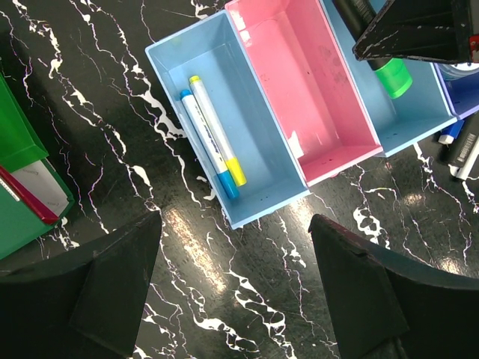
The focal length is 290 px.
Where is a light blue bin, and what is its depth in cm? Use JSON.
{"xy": [205, 50], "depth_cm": 29.8}
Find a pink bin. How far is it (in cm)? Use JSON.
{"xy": [295, 55], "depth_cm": 31.1}
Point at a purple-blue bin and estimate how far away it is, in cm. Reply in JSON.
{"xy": [461, 91], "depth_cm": 31.9}
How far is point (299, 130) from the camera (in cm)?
32.2
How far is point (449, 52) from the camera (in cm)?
18.7
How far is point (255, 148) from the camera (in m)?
0.318
